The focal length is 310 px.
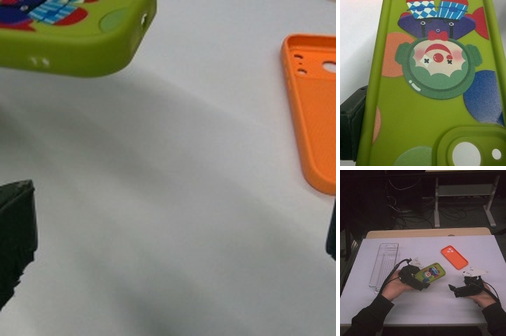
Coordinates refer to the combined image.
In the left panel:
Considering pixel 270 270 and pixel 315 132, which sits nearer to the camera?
pixel 270 270

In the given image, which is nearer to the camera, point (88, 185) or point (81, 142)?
point (88, 185)

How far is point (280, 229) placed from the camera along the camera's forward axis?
0.531ft

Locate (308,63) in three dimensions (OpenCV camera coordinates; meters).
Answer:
(0.113, -0.084, 0.252)

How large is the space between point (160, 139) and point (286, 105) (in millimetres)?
96

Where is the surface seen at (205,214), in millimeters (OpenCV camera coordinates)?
(20, 25, 166)

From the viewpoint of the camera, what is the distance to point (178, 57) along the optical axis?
258 mm

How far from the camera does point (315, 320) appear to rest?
13.5cm

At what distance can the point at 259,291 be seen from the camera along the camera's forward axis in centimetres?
14.2

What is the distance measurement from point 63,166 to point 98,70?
3.59 inches

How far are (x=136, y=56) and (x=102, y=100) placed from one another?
0.06m

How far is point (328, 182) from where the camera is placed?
17.1 centimetres

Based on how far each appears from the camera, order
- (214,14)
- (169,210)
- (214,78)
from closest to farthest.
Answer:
(169,210) < (214,78) < (214,14)

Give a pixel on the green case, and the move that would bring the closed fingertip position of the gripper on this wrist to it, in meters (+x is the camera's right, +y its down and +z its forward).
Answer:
(15, 33), offset (-0.057, -0.055, -0.008)

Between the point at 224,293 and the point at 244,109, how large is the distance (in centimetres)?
12.9

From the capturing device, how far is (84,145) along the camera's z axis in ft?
0.64

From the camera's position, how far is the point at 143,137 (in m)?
0.20

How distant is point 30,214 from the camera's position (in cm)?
7.7
